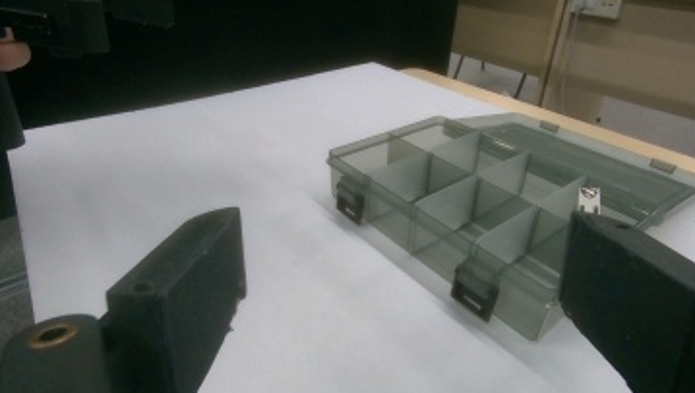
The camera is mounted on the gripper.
Operator: Find the box and give the pixel. Don't guess: give "missing" if it isn't shown.
Robot: column 494, row 202
Operator: what depth is the spot at pixel column 374, row 378 at
Answer in a sentence.
Robot: That's 208 mm.
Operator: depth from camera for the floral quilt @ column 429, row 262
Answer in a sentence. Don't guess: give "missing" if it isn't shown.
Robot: missing
Operator: 800 mm: is the spot at pixel column 643, row 28 farther than that from the camera?
Robot: Yes
